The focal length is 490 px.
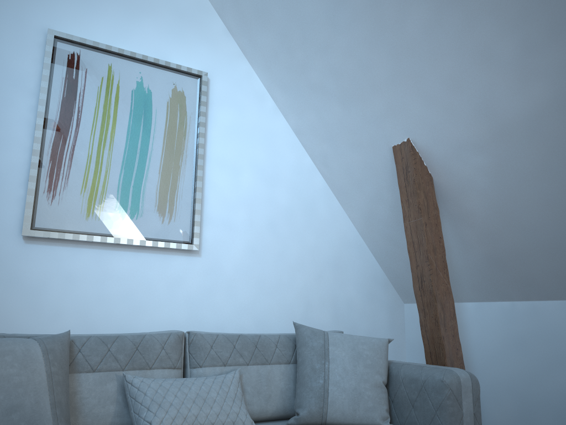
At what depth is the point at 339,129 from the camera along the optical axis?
3.23m

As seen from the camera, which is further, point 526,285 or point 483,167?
point 526,285

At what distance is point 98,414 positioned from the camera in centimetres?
195

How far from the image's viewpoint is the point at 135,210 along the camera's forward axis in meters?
2.85

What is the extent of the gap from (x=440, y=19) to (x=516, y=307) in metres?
1.79

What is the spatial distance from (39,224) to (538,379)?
2.92 meters

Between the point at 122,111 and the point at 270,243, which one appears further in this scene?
the point at 270,243

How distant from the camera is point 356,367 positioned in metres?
2.34

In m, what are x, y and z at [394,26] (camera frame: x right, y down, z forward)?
(0.58, -0.96, 2.53)

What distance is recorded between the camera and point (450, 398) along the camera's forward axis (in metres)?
2.16

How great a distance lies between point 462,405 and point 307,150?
2.02 meters

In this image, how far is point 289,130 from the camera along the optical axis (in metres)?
3.56

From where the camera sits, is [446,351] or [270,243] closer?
[446,351]

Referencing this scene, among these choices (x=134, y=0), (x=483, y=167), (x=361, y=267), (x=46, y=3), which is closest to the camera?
(x=483, y=167)

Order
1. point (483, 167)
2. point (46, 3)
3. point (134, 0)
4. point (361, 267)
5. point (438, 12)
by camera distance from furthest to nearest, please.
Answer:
point (361, 267) > point (134, 0) > point (46, 3) > point (483, 167) > point (438, 12)

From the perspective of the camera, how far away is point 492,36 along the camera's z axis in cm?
222

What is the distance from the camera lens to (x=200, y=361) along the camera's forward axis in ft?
7.50

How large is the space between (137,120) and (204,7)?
3.31 feet

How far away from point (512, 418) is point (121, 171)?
275 centimetres

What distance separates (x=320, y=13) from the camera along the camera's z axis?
2.81 meters

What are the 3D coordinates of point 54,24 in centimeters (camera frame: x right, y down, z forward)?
(-132, -109, 283)

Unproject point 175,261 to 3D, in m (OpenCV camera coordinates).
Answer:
(-0.65, 0.30, 2.96)

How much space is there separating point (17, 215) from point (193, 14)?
173 centimetres
